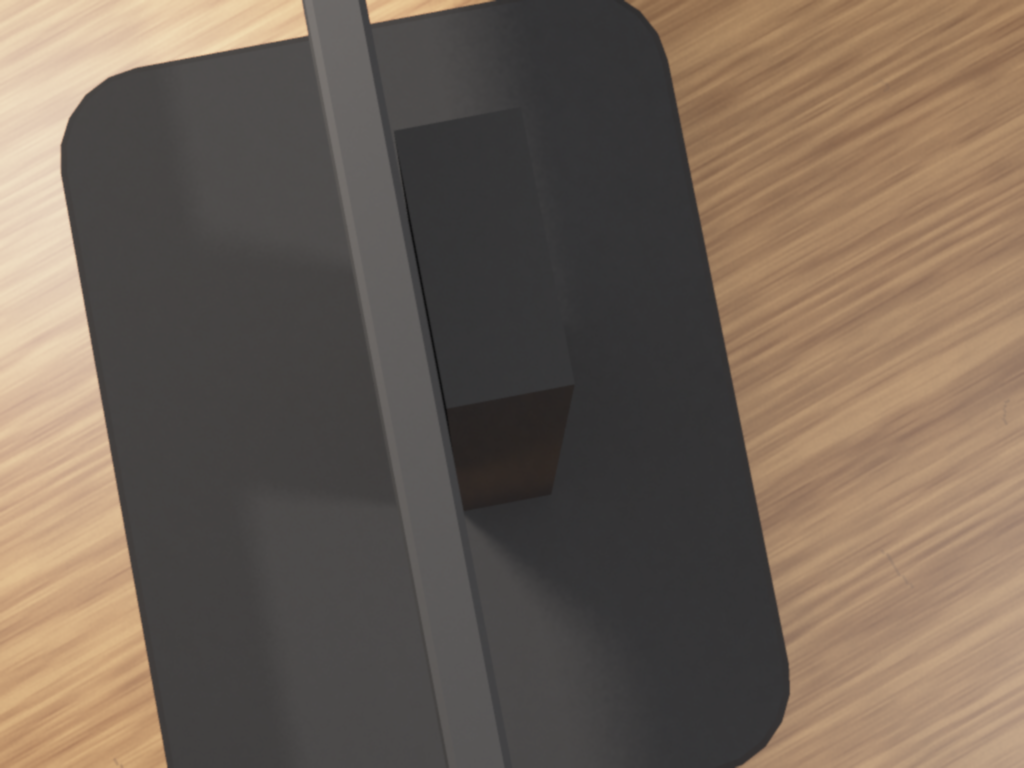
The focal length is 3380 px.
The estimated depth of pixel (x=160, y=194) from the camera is 92.5 centimeters.
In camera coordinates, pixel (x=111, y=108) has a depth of 92.7 centimeters.
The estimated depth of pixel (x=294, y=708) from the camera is 90.9 centimeters.
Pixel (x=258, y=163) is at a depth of 92.6 centimeters.
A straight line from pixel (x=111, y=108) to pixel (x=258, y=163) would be 4.3 centimeters long.
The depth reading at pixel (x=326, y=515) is 91.5 centimeters.
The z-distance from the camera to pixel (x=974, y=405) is 92.9 centimeters.
